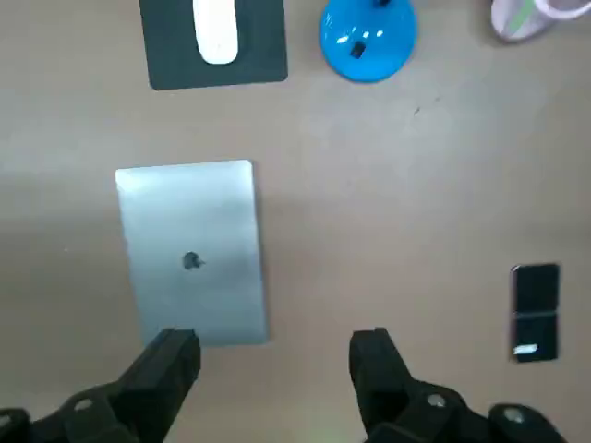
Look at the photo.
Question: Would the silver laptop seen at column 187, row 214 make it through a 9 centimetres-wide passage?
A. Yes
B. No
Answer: B

